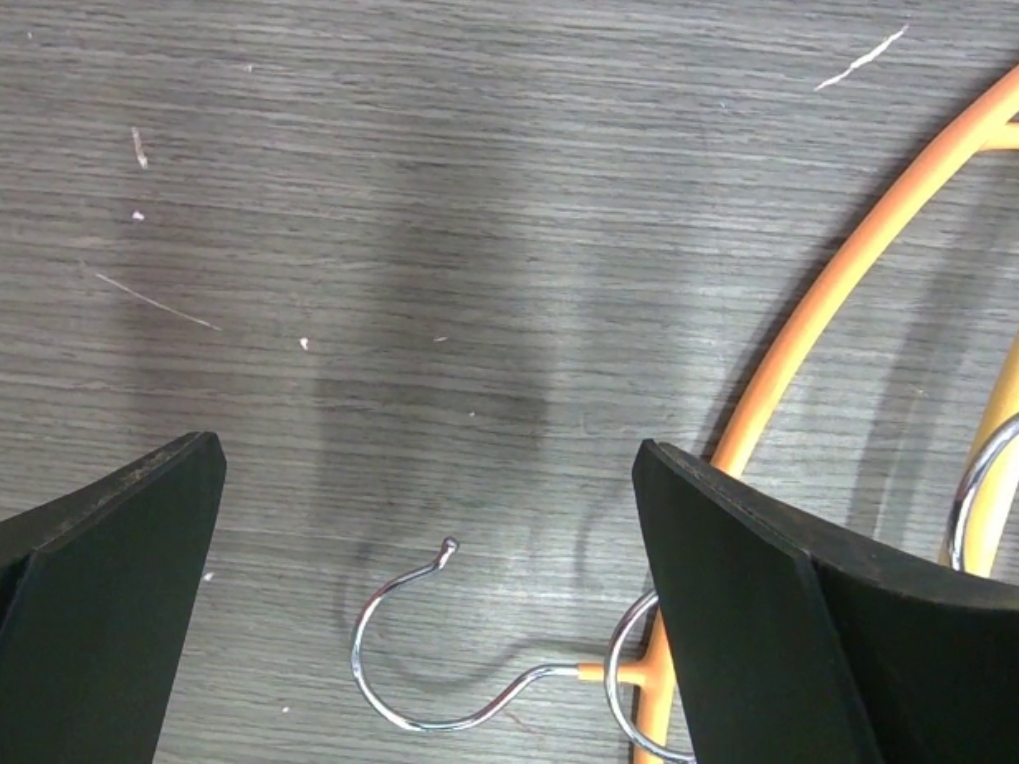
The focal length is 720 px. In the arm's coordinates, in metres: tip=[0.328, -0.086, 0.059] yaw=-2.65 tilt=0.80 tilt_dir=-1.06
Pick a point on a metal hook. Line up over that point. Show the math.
Metal hook: pixel (432, 726)
Going straight down, the gripper lands at: (428, 425)
Gap right in the picture ≈ 0.002 m
Gap up in the picture ≈ -0.086 m
Picture right, in the arm's axes = (cos(yaw), sin(yaw)) = (cos(-2.65), sin(-2.65)) = (-0.882, -0.472)
Picture up, in the arm's axes = (-sin(yaw), cos(yaw)) = (0.472, -0.882)
Move = gap right × picture right + gap up × picture up = 0.002 × (-0.882, -0.472) + (-0.086) × (0.472, -0.882) = (-0.042, 0.075) m
Target = tip + move = (0.328, -0.086) + (-0.042, 0.075) = (0.286, -0.011) m
Distance to move = √((-0.042)² + 0.075²) = 0.086 m
Lined up to begin with (within 0.02 m)? 0.086 ≥ 0.02, so no
